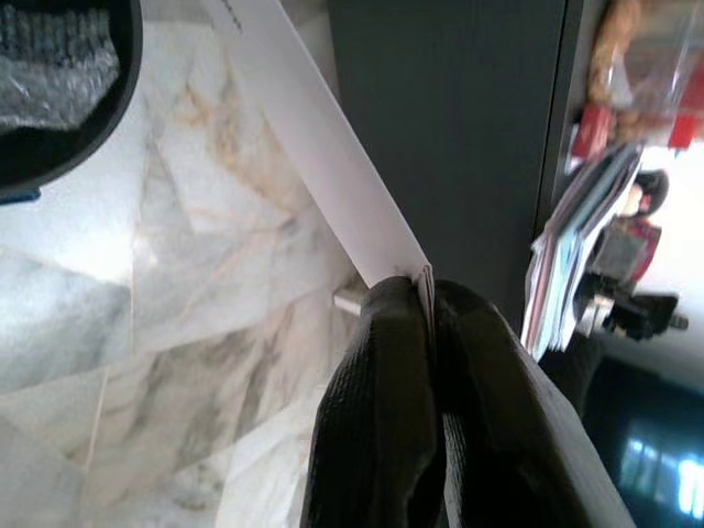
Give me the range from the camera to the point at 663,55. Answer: 50.1 cm
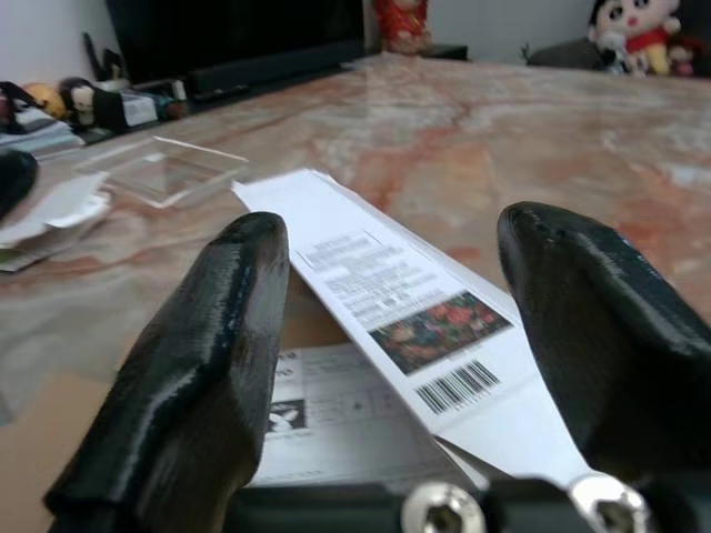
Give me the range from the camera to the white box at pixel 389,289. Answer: 21.4 cm
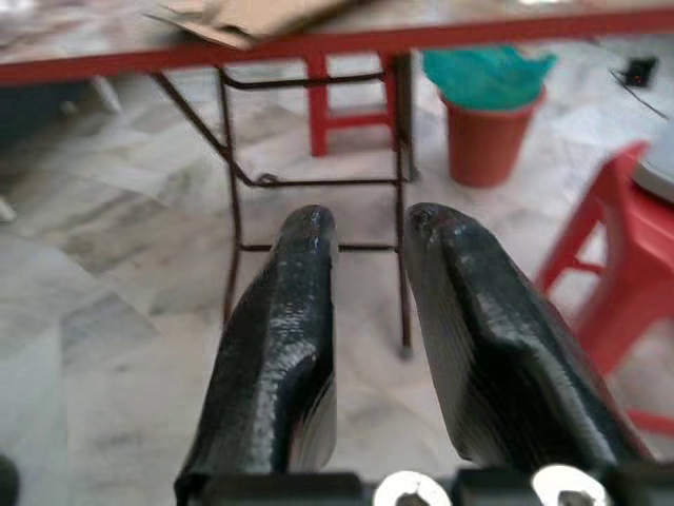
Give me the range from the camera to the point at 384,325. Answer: 96.8 cm
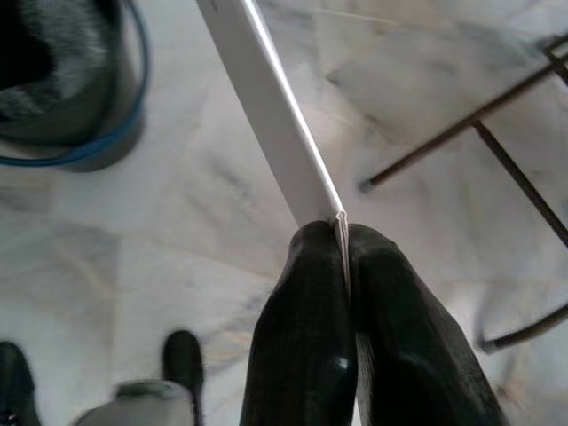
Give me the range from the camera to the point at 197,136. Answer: 71.7 cm
